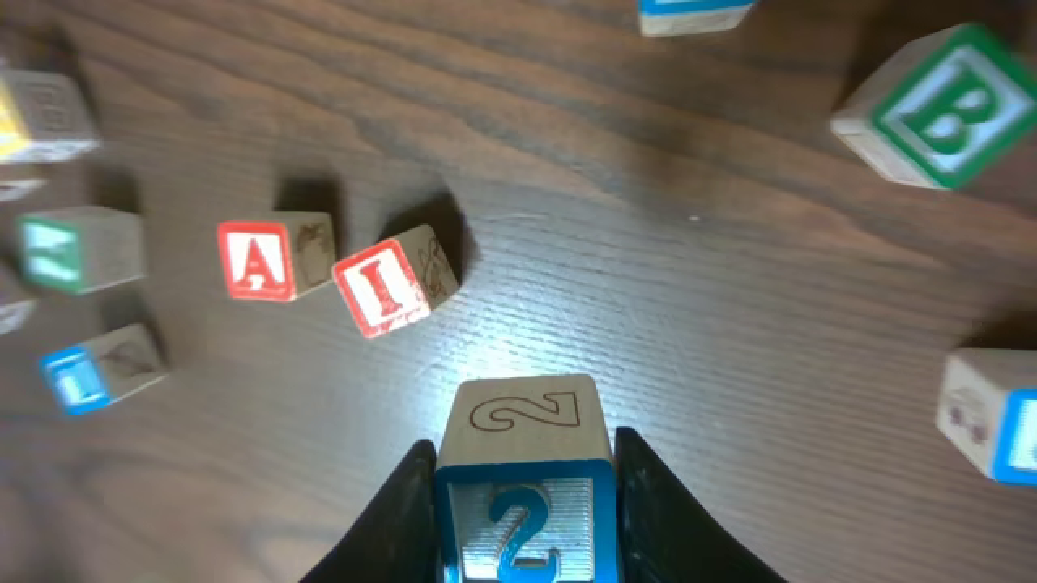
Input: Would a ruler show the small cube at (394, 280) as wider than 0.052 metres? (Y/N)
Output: N
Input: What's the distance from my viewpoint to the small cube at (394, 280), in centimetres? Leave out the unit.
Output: 18.1
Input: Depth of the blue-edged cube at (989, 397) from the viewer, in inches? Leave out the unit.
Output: 5.9
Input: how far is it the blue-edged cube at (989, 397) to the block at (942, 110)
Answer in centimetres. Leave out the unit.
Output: 8.4
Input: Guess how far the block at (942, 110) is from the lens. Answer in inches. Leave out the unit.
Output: 5.1
